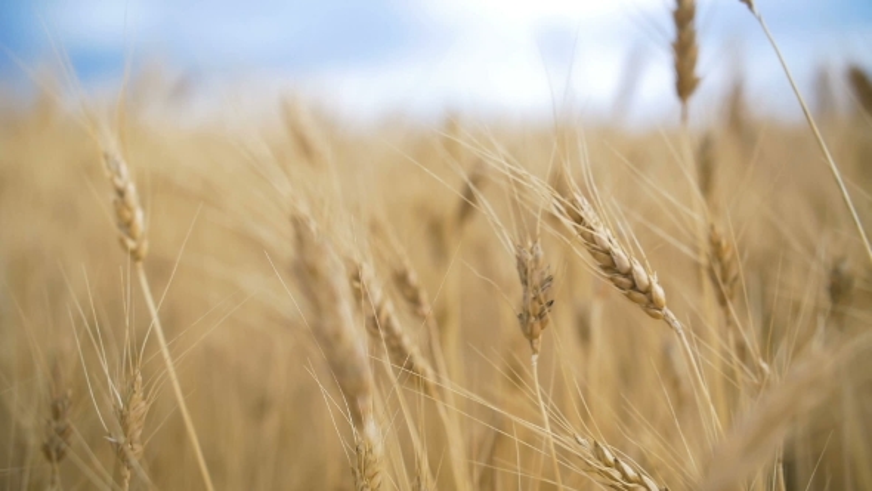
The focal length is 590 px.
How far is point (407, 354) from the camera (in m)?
0.331
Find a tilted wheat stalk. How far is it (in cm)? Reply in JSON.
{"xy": [628, 277], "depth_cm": 27.6}
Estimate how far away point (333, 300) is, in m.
0.206
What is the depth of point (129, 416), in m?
0.291
